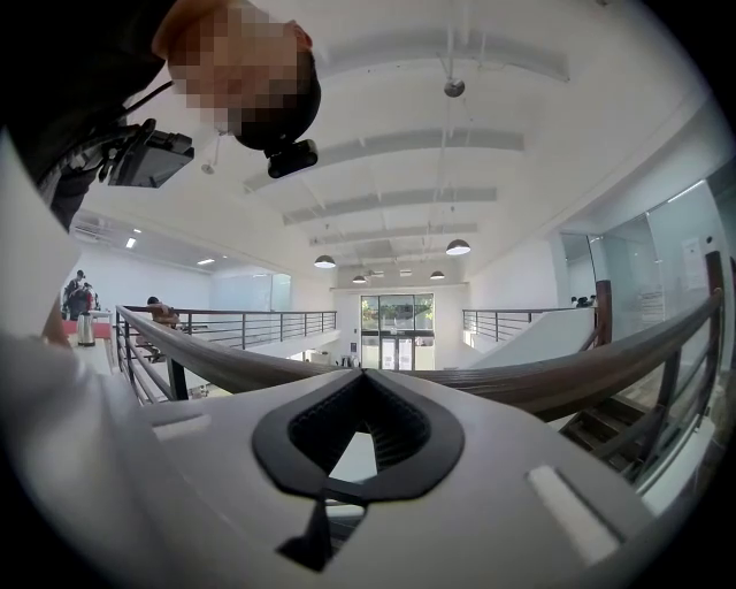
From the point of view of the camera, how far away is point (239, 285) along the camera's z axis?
5.250 meters

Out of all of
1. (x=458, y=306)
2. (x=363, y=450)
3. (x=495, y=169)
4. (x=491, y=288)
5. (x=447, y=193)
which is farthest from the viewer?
(x=458, y=306)

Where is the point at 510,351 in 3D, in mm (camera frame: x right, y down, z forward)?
(1223, 522, 1201)

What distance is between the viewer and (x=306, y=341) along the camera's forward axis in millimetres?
4901

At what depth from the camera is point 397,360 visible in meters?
6.821

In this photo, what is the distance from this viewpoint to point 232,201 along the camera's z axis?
264.6 cm

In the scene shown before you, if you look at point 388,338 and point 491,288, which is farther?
point 388,338

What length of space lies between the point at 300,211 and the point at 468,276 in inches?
220.14

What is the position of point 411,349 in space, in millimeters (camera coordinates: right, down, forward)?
(1804, 2382, 6749)

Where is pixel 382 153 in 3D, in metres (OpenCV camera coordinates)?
(0.231, -1.987, 2.158)

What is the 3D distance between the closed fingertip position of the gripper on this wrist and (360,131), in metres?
2.858

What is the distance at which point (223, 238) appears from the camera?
257.3 centimetres

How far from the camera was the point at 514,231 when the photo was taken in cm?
263.1

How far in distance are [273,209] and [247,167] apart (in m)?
1.432

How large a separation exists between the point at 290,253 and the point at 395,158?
3448 mm

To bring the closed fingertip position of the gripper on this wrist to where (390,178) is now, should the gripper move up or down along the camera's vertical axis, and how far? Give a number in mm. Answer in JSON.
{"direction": "up", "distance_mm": 2083}

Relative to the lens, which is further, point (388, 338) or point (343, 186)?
point (388, 338)

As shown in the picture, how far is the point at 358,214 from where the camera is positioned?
392.4 centimetres

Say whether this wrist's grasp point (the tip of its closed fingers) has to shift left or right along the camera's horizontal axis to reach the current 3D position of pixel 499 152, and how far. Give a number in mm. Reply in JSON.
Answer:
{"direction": "right", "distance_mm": 2061}

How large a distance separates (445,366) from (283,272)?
257.29 inches

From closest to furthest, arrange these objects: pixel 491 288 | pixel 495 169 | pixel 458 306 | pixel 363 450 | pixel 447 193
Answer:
pixel 363 450 < pixel 495 169 < pixel 447 193 < pixel 491 288 < pixel 458 306

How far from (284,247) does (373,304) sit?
4.156m

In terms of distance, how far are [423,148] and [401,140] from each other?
33.7 centimetres

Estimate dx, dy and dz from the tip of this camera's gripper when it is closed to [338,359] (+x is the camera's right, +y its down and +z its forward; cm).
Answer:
(-116.0, 285.4, 689.5)

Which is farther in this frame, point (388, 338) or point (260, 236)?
point (388, 338)

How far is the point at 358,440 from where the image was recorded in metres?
1.389

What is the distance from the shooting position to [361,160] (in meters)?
2.380
